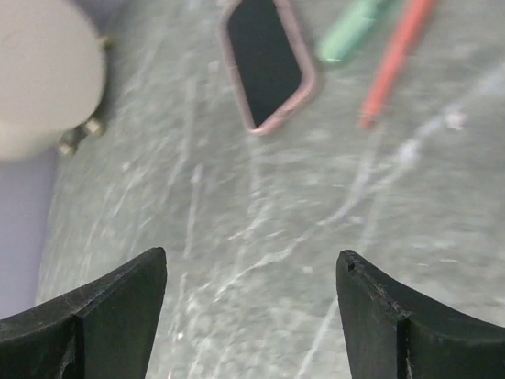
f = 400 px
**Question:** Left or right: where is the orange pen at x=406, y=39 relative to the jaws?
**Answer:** Compared with the jaws, the orange pen at x=406, y=39 is off to the right.

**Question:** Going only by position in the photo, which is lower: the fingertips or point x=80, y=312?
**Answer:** Point x=80, y=312 is lower in the photo.

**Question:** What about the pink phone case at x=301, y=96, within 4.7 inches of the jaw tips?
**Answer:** no

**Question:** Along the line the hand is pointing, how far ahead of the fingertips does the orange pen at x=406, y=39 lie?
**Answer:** Measured along the approach axis, the fingertips are short of the orange pen at x=406, y=39 by 16.5 centimeters.

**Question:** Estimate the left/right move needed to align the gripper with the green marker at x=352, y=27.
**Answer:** Measured sideways from the fingers, the position of the green marker at x=352, y=27 is 6.6 centimeters to the right.

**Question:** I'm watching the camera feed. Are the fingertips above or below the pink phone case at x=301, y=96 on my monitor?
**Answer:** The fingertips appear below the pink phone case at x=301, y=96 in the picture.

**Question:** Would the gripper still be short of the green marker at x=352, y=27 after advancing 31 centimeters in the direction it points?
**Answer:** no

